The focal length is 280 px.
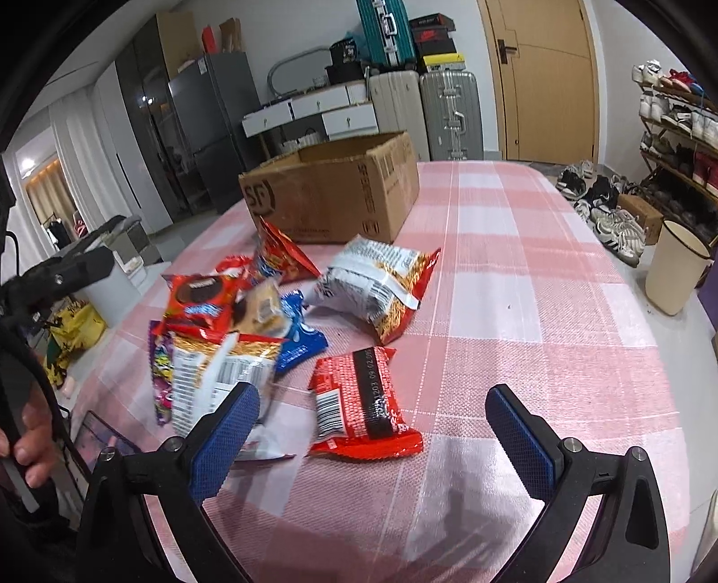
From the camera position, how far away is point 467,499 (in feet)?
0.373

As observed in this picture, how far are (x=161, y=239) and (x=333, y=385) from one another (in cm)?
327.6

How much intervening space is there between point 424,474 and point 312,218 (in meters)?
0.277

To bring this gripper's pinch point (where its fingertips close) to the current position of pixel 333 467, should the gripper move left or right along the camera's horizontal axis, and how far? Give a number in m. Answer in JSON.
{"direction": "left", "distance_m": 0.024}

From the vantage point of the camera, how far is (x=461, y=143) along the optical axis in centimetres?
142.7

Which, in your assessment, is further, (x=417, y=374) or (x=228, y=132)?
(x=228, y=132)

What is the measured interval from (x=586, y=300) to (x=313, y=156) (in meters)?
0.426

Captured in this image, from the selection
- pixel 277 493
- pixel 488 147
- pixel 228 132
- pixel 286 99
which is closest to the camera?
pixel 277 493

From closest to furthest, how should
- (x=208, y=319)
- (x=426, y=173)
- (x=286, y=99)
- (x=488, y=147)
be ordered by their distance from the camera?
(x=208, y=319) → (x=426, y=173) → (x=286, y=99) → (x=488, y=147)

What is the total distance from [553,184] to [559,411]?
190.8 cm

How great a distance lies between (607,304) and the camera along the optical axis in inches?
6.97

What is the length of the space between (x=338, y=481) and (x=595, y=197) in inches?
70.13

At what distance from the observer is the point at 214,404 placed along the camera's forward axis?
0.397 feet

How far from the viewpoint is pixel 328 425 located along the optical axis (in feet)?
0.444

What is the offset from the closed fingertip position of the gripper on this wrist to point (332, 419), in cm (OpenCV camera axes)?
(-2.2, 2.0, 0.7)

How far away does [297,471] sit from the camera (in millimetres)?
142

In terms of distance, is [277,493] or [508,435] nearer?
[508,435]

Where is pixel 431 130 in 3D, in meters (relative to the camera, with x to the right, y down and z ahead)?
(0.369, -1.128, 1.423)

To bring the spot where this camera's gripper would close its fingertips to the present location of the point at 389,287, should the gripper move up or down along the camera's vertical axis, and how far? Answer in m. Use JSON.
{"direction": "up", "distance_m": 0.053}

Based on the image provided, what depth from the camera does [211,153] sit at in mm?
1671

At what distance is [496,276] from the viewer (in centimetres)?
23.0

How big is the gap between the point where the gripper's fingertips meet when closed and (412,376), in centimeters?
5.5

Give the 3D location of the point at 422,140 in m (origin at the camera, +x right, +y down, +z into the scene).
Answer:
(0.323, -1.084, 1.491)

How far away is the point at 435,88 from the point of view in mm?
1204

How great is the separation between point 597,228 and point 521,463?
136.9 cm

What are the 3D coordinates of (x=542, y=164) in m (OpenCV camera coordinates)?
(1.432, -1.233, 1.745)

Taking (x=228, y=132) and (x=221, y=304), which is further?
(x=228, y=132)
